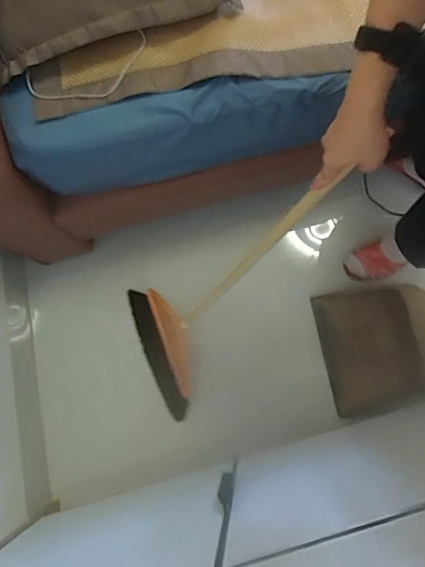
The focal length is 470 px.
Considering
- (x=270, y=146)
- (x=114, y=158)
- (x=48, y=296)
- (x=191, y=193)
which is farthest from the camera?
(x=48, y=296)

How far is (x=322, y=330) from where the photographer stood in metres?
1.211

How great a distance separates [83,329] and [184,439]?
40.3 cm

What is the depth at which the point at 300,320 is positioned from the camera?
1577 millimetres

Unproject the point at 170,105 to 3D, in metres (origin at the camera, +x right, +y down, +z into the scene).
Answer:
(-0.071, -0.302, 0.753)

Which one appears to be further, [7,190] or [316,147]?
[316,147]

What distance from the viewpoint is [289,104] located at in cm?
78.6

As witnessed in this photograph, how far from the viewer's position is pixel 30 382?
46.87 inches

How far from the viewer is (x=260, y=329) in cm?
155.5

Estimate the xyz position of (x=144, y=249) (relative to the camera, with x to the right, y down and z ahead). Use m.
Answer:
(-0.186, -0.108, 1.308)

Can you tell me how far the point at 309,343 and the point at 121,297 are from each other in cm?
63.1

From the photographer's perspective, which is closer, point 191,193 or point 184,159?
point 184,159

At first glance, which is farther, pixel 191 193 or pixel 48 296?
pixel 48 296

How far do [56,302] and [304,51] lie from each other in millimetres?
828

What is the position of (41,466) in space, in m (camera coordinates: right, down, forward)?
(-0.378, 0.381, 1.194)

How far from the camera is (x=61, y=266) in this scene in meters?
1.244

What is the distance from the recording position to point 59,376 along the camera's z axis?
1.233 m

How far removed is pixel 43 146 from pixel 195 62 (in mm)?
288

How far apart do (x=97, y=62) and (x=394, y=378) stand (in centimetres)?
89.8

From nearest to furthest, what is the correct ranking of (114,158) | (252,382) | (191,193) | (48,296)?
1. (114,158)
2. (191,193)
3. (48,296)
4. (252,382)

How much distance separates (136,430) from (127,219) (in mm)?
566

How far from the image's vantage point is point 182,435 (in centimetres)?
138.0

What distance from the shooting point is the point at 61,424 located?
1234 millimetres
